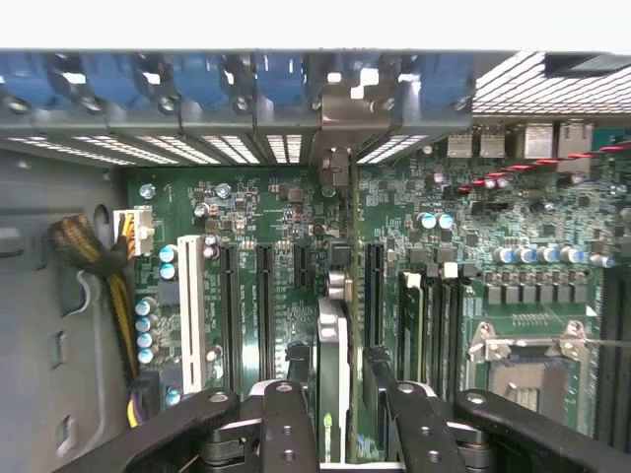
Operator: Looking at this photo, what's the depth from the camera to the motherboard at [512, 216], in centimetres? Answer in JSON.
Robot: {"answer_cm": 22.4}
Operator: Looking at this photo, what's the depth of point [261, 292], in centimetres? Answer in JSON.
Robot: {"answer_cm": 22.0}
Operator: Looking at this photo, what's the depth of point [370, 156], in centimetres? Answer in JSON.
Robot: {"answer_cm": 17.7}
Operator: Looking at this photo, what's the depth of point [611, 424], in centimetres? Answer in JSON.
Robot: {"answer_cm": 23.7}
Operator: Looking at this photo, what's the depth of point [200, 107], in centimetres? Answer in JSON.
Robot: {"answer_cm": 10.6}
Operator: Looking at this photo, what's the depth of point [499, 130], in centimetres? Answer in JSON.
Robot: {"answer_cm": 20.3}
